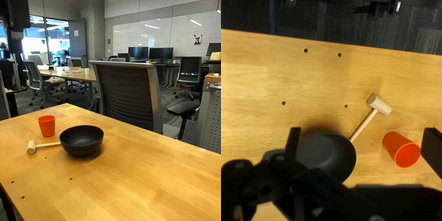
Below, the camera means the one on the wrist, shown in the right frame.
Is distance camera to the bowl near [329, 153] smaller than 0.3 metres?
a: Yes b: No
b
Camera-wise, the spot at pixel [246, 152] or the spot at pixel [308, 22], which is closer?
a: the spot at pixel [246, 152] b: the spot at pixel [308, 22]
a
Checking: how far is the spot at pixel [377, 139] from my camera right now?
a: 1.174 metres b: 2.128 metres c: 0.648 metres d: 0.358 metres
c
